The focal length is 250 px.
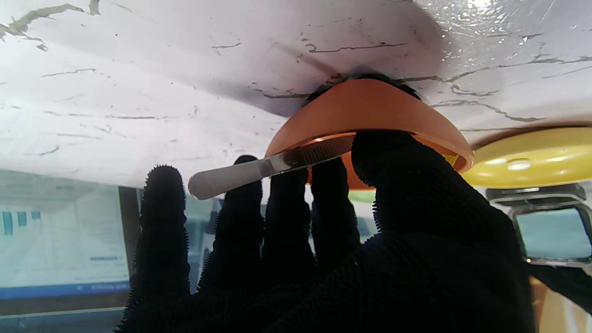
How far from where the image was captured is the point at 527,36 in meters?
0.093

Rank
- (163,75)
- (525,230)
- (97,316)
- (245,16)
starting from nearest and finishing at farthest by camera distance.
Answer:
1. (245,16)
2. (163,75)
3. (525,230)
4. (97,316)

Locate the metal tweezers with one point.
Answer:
(231,178)

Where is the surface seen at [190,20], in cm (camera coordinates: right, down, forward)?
(-3.7, -5.7, 9.8)

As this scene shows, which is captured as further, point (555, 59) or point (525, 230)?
point (525, 230)

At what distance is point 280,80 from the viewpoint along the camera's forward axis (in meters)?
0.129

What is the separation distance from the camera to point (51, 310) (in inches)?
18.57

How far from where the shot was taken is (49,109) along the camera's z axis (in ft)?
0.587

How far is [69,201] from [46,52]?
22.26 inches

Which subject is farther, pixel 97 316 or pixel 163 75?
pixel 97 316

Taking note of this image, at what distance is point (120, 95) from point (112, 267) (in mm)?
535

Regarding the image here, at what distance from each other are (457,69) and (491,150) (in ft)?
0.272

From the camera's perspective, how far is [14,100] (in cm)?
16.9

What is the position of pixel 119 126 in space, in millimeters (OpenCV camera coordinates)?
(-133, -31, 200)

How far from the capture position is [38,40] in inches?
4.46

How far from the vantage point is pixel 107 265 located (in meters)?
0.535

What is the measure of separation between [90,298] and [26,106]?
0.498 metres

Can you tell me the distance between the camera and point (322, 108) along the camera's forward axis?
0.108 metres
